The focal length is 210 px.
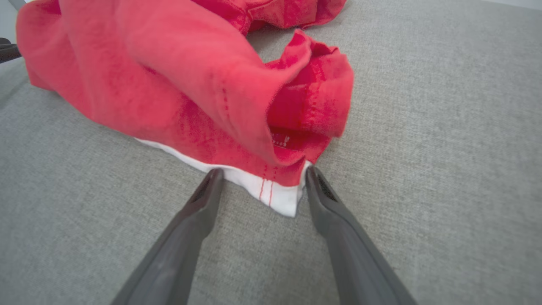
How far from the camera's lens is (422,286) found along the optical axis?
0.076 m

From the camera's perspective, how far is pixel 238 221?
0.098 m

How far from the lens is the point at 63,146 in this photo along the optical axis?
0.140m

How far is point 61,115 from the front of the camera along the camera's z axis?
0.513ft

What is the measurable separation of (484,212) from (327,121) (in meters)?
0.077

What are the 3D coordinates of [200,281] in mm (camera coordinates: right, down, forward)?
(-30, 48, 88)

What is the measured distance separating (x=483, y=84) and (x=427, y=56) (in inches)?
1.48

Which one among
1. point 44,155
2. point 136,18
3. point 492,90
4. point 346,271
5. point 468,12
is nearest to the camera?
point 346,271

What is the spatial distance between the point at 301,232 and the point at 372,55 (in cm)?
12.9

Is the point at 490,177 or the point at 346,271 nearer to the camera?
the point at 346,271

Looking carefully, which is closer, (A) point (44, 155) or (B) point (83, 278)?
(B) point (83, 278)

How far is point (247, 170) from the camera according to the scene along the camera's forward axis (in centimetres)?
10.4

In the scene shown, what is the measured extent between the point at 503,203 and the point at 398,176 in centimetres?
4.4

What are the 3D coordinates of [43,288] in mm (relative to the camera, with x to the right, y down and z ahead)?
(-115, 60, 97)

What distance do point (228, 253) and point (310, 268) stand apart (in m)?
0.036

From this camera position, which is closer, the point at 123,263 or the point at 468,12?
the point at 123,263

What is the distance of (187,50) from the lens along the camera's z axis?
7.5cm

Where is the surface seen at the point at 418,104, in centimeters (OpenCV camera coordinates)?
(8.2, -3.6, 11.4)

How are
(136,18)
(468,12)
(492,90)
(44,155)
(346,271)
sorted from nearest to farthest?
(346,271) < (136,18) < (492,90) < (44,155) < (468,12)

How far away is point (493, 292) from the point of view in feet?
0.232

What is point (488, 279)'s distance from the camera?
73 mm

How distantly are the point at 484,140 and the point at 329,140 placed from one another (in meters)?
0.077

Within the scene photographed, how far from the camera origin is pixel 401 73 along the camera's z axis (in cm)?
12.8
